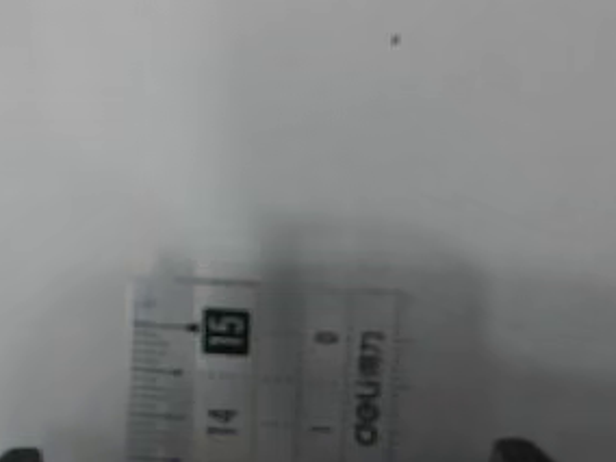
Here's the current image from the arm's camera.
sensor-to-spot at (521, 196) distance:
11.7 centimetres
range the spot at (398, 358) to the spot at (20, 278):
4.5 centimetres
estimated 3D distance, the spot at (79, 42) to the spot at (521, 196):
5.2 centimetres
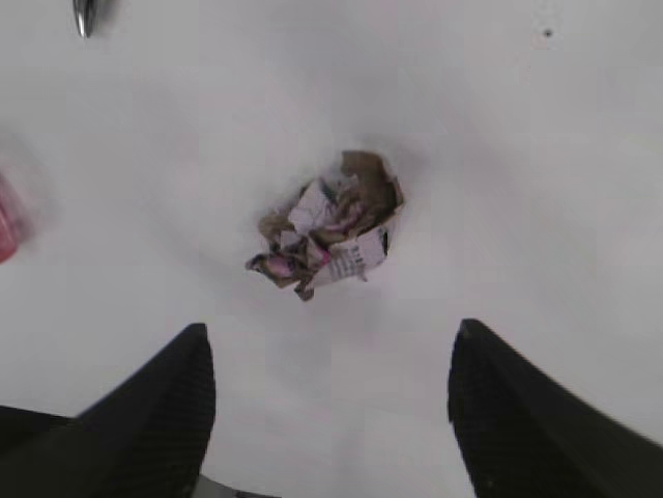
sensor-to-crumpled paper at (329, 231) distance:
15.6 centimetres
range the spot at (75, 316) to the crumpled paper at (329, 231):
10.8 centimetres
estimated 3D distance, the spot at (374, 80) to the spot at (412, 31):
1.8 centimetres
